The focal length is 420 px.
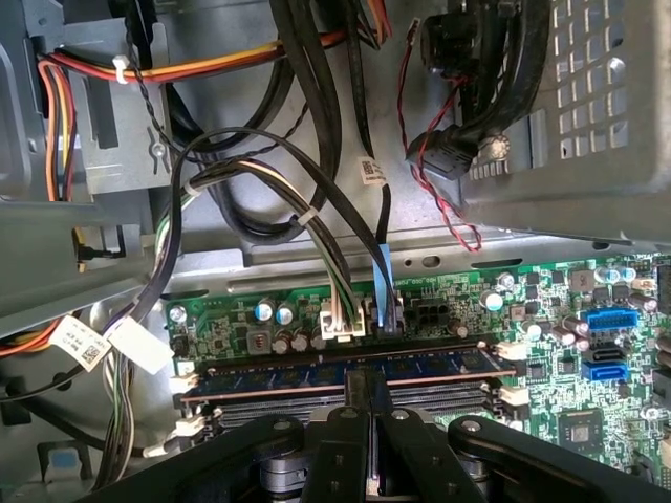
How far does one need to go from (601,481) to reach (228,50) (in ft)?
0.706

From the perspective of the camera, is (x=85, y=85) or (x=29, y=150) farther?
(x=29, y=150)

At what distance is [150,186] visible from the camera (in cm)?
15.2

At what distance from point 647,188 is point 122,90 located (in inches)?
6.26

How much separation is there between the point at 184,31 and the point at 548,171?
18.0 centimetres

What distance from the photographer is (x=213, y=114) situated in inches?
8.03

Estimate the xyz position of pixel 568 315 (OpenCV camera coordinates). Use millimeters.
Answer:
(112, 29, 198)

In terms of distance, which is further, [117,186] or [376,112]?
[376,112]

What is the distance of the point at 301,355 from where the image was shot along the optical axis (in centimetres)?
19.6

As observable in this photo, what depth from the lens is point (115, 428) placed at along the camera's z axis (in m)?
0.202

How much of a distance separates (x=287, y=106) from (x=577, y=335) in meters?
0.174

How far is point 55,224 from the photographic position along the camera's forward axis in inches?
5.23

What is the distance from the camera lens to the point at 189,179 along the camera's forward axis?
159 mm

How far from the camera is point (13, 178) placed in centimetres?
17.4

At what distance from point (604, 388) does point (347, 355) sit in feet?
0.421

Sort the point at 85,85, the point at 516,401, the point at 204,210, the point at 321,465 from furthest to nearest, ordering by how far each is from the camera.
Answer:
the point at 204,210
the point at 516,401
the point at 85,85
the point at 321,465

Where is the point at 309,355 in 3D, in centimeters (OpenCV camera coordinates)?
(-1.2, 4.7, 19.6)

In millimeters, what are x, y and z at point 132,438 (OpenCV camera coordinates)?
(-102, 92, 206)

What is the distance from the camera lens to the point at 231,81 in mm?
202

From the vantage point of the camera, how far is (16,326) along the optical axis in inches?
4.22

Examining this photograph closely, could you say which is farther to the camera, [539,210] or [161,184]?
[161,184]

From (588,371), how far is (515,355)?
4.5 centimetres

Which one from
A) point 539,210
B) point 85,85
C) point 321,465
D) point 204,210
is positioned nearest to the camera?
point 321,465
